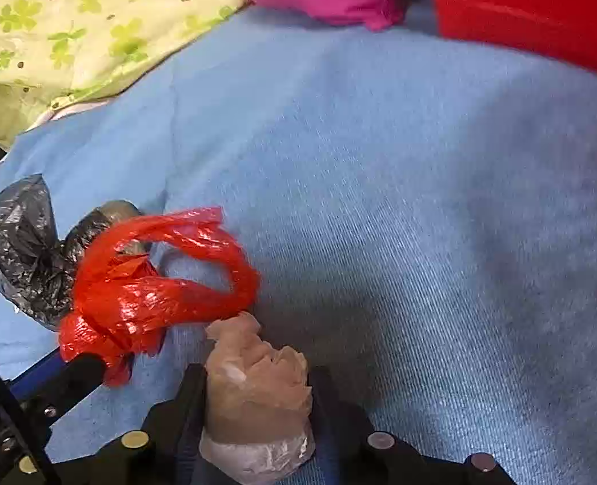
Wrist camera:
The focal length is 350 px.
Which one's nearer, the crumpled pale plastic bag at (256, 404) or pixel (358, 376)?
the crumpled pale plastic bag at (256, 404)
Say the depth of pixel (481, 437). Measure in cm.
approx. 10.2 centimeters
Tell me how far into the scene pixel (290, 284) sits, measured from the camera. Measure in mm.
approx. 168 millimeters
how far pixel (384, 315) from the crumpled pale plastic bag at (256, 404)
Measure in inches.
approx. 2.7 inches
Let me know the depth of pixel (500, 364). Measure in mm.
approx. 113 millimeters
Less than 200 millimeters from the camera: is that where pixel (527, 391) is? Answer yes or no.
yes
